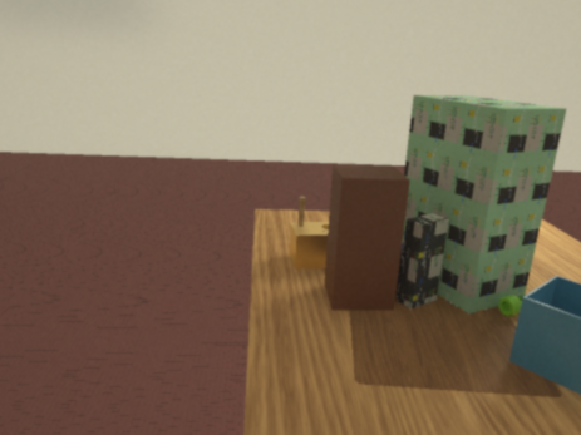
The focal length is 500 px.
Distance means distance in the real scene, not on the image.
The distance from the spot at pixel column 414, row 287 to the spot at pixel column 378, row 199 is 12.8 cm.
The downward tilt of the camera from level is 18 deg.
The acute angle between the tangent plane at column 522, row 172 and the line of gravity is 0 deg.
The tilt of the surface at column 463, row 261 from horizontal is 90 deg.
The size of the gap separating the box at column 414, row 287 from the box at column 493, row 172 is 1.2 cm.
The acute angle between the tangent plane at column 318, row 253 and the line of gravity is 0 deg.
